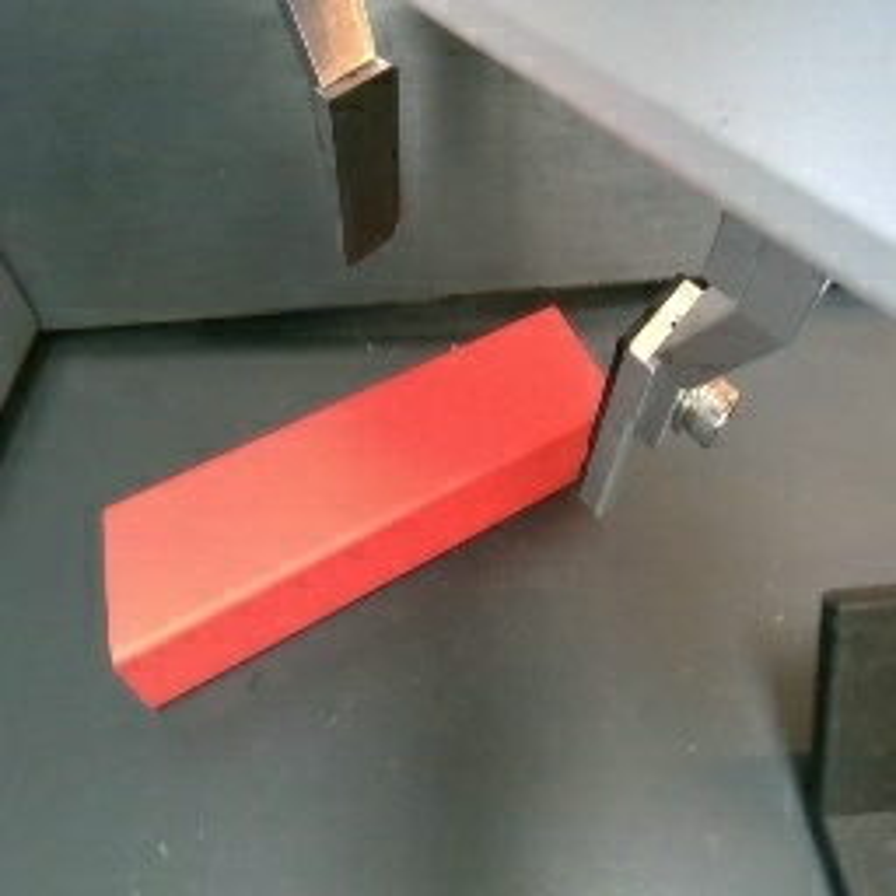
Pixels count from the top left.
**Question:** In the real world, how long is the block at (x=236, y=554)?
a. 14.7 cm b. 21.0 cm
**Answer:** a. 14.7 cm

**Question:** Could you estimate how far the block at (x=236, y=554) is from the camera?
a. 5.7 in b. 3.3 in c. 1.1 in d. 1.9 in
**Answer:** a. 5.7 in

